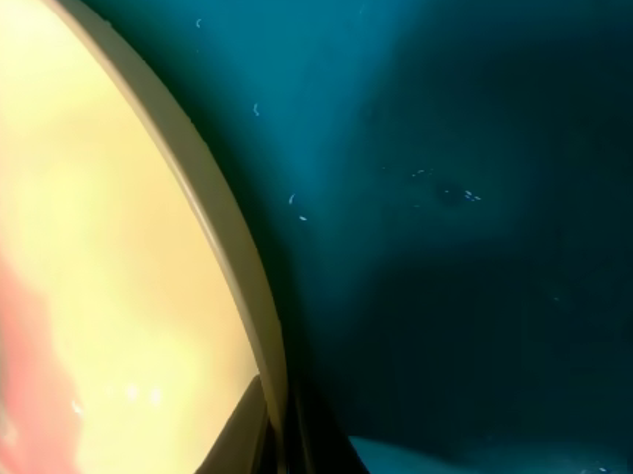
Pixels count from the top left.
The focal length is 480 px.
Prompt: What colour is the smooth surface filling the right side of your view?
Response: Dark teal blue

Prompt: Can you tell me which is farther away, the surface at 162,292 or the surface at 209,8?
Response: The surface at 162,292.

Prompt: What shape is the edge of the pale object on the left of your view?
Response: Curved, like an arc

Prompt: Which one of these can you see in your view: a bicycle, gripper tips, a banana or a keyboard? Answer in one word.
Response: Gripper

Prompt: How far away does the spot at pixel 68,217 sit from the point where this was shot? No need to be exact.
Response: 11 cm.

